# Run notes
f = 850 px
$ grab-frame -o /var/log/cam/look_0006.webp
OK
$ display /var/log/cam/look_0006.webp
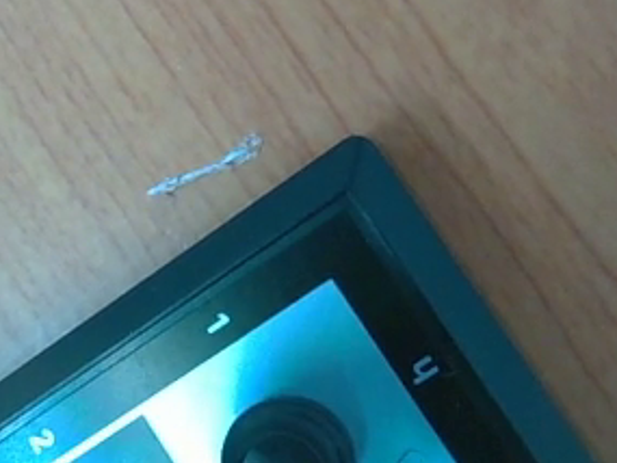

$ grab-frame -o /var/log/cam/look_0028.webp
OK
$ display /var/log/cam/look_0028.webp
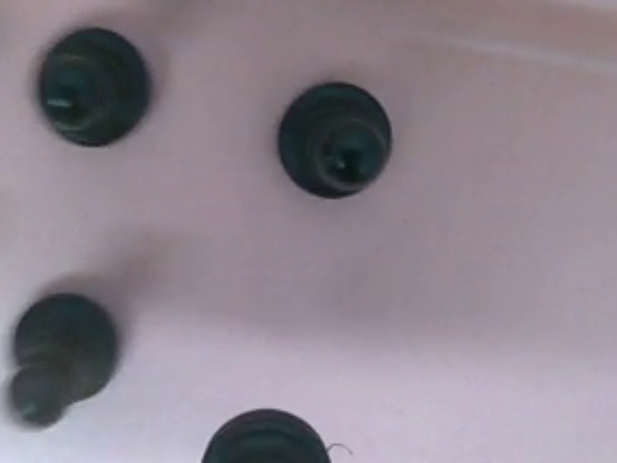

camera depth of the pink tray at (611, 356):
12.9 centimetres.
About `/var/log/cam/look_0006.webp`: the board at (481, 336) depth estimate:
11.0 centimetres.
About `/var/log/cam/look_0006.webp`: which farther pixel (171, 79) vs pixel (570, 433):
Pixel (171, 79).
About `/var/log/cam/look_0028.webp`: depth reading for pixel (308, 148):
10.9 centimetres.
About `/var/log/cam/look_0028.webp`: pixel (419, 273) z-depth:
12.4 centimetres.
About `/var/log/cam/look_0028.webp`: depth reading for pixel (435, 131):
11.9 centimetres.
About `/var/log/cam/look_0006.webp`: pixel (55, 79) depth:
13.4 centimetres.
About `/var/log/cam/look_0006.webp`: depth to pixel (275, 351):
11.3 centimetres.
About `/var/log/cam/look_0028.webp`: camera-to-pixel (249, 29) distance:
11.4 centimetres.
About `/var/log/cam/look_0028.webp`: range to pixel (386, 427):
12.8 centimetres.
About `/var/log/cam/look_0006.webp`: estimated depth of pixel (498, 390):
10.9 centimetres.
